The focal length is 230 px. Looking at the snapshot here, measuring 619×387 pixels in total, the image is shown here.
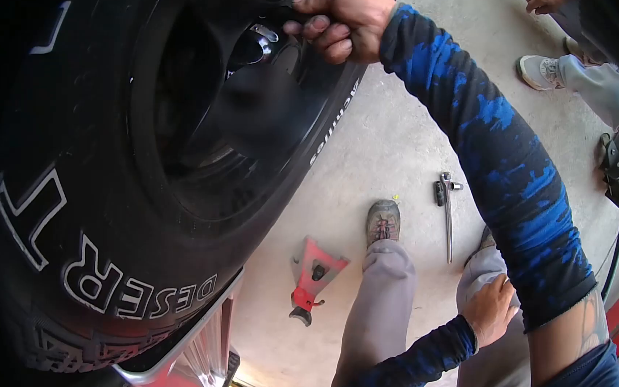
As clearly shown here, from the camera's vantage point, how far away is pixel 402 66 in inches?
6.63

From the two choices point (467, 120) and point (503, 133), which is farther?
point (467, 120)

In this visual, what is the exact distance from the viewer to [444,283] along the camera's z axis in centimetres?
69.2

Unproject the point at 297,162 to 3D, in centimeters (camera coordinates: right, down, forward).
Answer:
(-2.5, -6.3, 45.8)

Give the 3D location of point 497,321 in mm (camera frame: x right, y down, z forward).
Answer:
(264, 176, 192)

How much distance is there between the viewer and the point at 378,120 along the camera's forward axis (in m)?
0.577

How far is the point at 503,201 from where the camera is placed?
0.135 meters

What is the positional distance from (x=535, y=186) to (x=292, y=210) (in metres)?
0.731

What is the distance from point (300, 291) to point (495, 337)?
585mm

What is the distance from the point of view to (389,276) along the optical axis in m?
0.533

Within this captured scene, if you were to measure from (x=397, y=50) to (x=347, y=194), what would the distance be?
0.557m

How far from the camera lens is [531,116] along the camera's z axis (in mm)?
387

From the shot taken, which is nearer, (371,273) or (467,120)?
(467,120)

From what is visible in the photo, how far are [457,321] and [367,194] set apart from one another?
0.476 metres

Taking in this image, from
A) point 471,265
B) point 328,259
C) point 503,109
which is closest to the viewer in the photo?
point 503,109

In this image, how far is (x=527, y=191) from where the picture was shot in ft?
0.373

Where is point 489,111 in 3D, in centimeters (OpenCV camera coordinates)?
(13.8, -7.0, 12.5)

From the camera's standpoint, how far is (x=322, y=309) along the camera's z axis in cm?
100.6

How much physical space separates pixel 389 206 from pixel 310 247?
0.320m

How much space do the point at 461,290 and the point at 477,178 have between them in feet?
1.914

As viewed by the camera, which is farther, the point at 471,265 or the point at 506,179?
the point at 471,265

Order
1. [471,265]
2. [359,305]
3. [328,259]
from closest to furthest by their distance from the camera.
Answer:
[359,305]
[471,265]
[328,259]

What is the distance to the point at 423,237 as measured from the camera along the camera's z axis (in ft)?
2.183
